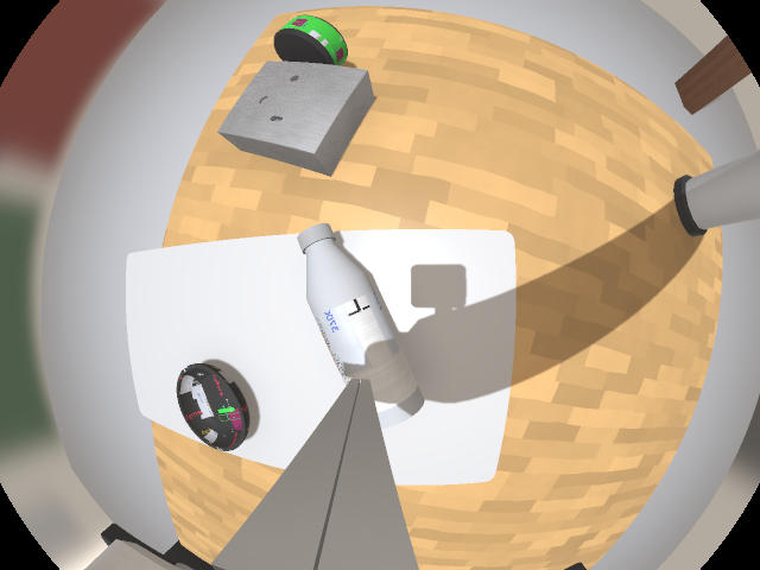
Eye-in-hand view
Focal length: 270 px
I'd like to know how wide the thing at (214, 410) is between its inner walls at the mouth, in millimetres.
Approx. 96 mm.
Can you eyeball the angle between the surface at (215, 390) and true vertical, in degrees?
Approx. 90°.
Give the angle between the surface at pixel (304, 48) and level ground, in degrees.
Approx. 90°.
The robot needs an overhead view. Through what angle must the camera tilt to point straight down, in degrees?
Approx. 7°.
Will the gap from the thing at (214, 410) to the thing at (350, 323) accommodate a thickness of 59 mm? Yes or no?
Yes.
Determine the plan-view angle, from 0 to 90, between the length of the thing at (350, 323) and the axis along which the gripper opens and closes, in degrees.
Approx. 65°.
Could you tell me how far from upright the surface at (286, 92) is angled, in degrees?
Approx. 90°.
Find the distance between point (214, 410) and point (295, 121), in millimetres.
Approx. 323 mm.
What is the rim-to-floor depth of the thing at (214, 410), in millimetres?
Approx. 25 mm.
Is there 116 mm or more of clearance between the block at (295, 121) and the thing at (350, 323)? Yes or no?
No.
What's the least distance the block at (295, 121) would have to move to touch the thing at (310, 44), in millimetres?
Approx. 9 mm.
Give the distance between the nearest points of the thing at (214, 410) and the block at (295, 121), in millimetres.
Approx. 224 mm.
